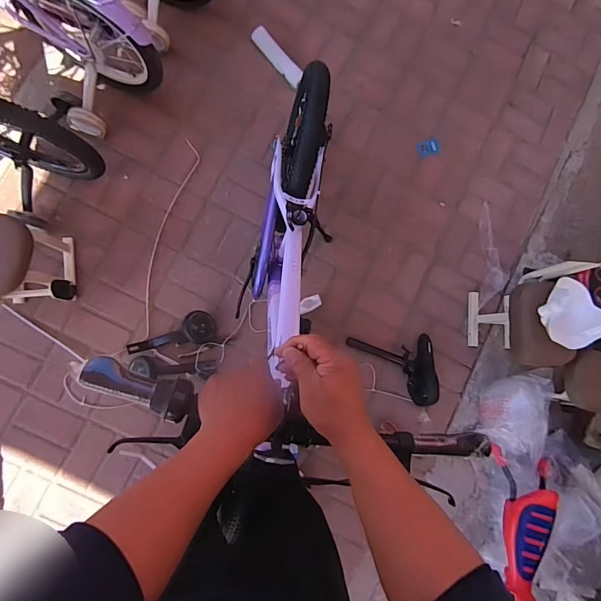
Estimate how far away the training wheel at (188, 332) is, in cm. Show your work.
Endpoints: (125, 346), (217, 335)
Real span ≈ 29.1 cm
Span in the image = √((217 - 125)² + (346 - 335)²) = 93 px
Focal length ≈ 390 px
Depth = focal length × real span / span in the image = 390 × 29.1 / 93 = 122.0 cm
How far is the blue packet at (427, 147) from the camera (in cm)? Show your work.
Endpoints: (417, 150), (440, 145)
Real span ≈ 8.8 cm
Span in the image = √((440 - 417)² + (150 - 145)²) = 24 px
Depth = focal length × real span / span in the image = 390 × 8.8 / 24 = 143.0 cm
